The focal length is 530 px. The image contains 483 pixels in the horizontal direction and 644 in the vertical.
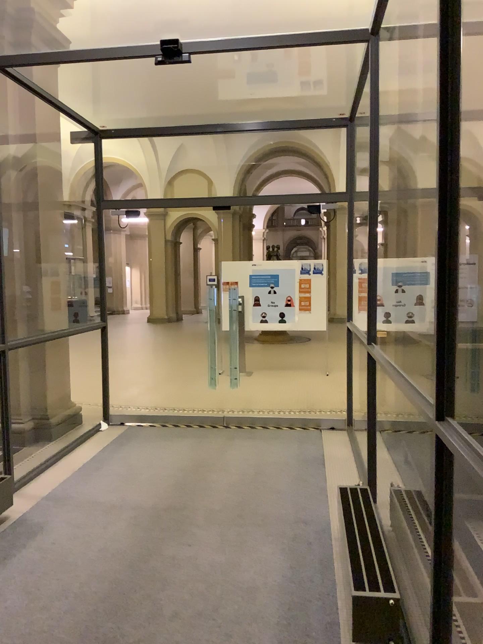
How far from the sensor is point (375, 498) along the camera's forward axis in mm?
3152

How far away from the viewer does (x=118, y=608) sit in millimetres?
2600

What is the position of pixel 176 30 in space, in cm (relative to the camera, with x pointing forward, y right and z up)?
(355, -43, 189)

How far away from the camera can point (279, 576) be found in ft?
9.37

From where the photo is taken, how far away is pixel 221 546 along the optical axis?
319 centimetres

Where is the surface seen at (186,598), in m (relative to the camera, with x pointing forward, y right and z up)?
(2.68, -0.27, -1.42)

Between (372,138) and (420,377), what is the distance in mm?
1901

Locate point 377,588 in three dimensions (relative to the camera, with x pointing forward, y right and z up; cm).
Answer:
(230, 59, -118)

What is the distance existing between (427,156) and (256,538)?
3714 mm

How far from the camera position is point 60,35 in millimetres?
3553

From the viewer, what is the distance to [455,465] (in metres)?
1.75

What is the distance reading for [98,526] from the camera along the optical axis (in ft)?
11.4

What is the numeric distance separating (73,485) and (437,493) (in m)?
3.14

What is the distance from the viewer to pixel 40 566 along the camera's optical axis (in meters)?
3.00

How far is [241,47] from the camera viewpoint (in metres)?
3.71
